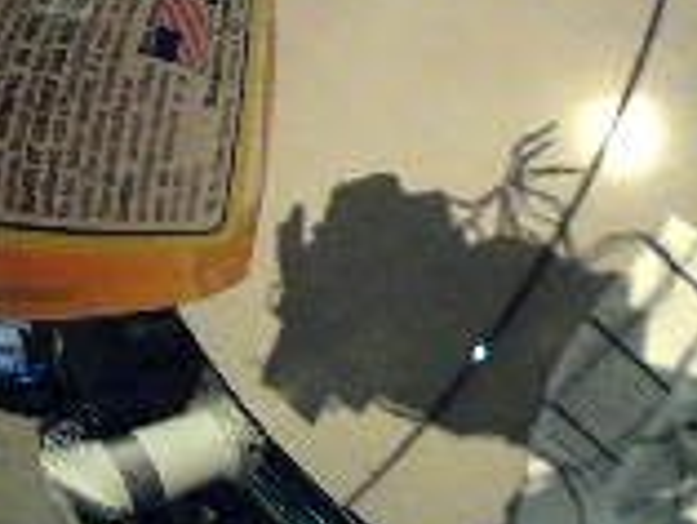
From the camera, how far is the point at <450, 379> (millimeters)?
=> That's 221 millimeters.
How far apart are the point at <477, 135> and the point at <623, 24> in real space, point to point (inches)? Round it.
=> About 5 inches apart.
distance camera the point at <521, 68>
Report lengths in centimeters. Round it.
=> The camera is 17 centimeters from the point at <521, 68>.
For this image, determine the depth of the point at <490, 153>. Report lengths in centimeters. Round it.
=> About 19 centimeters.
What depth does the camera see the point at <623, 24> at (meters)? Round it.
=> 0.13 meters or so.
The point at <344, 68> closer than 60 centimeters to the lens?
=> Yes.
